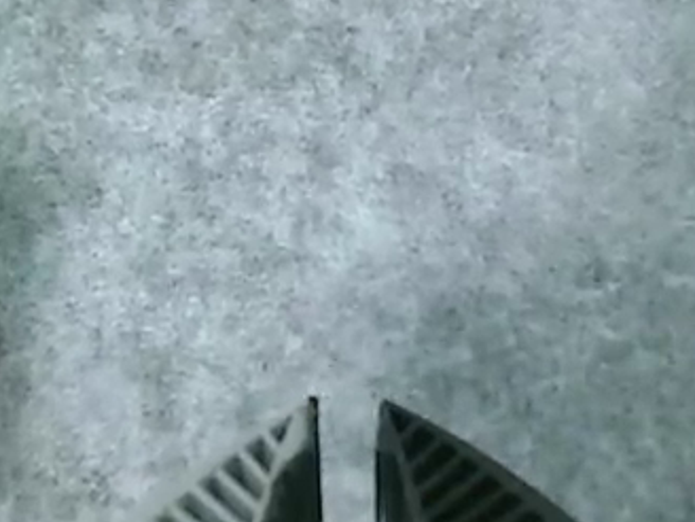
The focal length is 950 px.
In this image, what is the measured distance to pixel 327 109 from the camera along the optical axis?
0.16 m

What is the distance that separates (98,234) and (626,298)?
0.09 m

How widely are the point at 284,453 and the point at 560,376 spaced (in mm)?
52

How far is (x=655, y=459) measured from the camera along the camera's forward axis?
145 millimetres

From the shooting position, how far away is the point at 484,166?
0.507ft

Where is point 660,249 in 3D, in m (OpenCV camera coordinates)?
(0.049, -0.002, 0.148)

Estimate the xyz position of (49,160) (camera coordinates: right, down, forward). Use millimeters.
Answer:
(-50, -17, 168)

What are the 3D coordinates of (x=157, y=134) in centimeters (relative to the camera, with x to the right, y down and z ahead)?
(-3.2, -2.1, 16.5)

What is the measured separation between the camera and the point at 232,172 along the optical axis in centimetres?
16.2

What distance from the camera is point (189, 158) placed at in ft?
0.54

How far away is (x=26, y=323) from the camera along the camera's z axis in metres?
0.17

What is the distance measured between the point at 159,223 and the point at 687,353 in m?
0.09

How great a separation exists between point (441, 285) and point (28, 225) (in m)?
0.07

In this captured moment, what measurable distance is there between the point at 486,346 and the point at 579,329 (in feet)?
0.05

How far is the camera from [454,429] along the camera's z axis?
0.15 meters

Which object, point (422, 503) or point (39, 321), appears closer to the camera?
point (422, 503)

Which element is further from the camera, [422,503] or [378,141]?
[378,141]

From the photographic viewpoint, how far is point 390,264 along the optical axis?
15.6 cm

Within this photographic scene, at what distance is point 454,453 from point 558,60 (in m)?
0.07

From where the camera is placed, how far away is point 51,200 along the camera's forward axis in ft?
0.55

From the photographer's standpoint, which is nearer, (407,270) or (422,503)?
(422,503)
